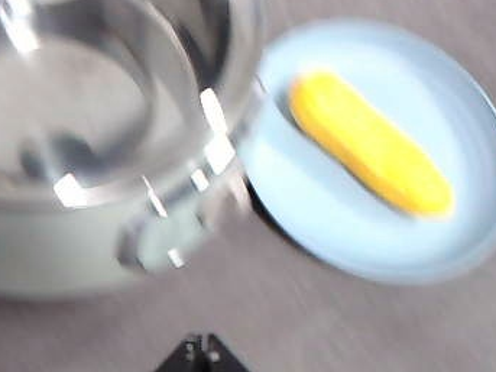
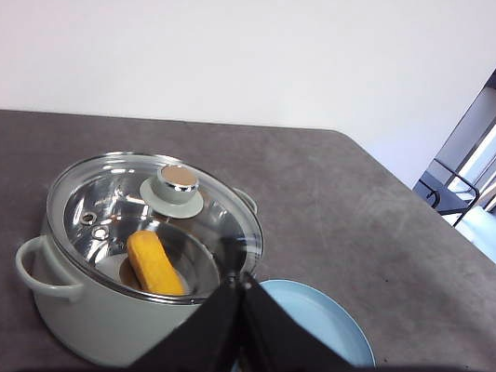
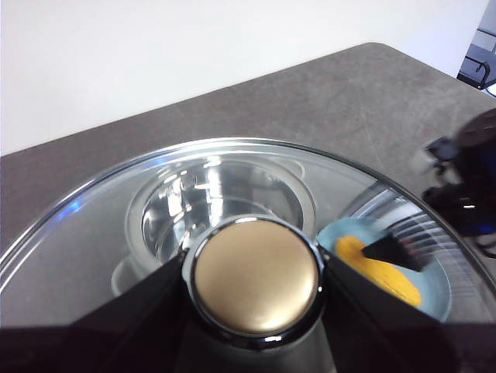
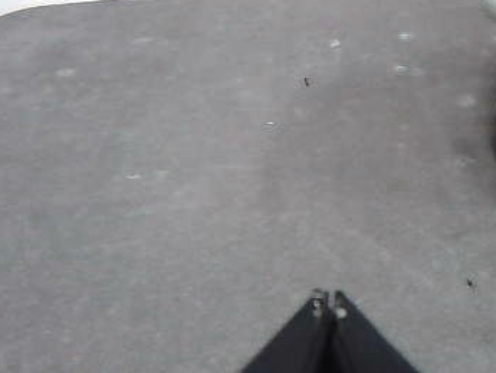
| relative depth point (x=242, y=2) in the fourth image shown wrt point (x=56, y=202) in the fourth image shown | 11.8 inches. |
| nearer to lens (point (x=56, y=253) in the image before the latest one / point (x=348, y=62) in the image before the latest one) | Point (x=56, y=253) in the image before the latest one. |
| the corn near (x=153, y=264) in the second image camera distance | 18.9 inches. |
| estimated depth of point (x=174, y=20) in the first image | 16.7 inches. |
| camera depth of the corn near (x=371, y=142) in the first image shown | 18.3 inches. |
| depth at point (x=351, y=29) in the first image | 20.6 inches. |
